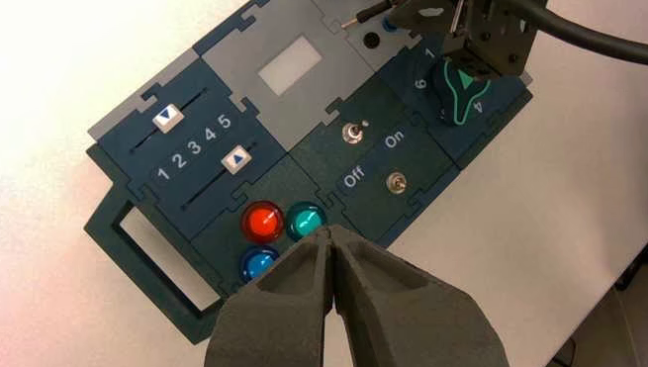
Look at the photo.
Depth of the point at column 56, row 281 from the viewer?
14.4 inches

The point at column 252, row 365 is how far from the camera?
2.7 inches

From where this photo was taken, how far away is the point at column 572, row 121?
19.6 inches

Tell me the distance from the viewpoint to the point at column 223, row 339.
2.8 inches

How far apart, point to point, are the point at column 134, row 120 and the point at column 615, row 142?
20.4 inches

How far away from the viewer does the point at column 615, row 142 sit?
20.1 inches

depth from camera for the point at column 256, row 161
12.9 inches

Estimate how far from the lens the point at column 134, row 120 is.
12.1 inches

